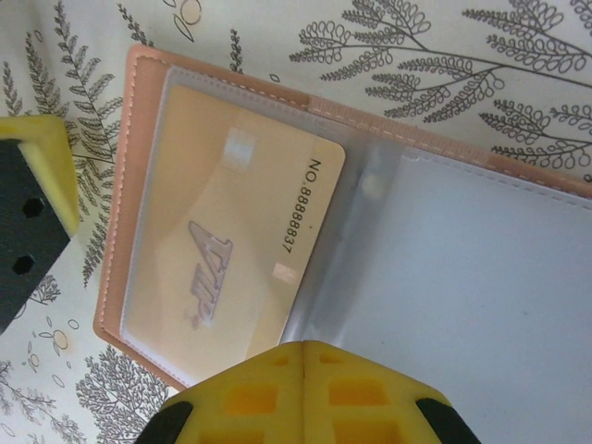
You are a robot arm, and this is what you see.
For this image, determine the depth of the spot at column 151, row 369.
0.130 metres, roughly.

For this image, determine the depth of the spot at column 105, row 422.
0.154 metres, roughly.

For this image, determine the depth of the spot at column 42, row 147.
0.101 metres, roughly.

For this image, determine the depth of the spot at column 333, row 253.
0.095 metres, roughly.

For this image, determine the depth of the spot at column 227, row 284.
0.107 metres, roughly.

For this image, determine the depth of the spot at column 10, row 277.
0.102 metres, roughly.

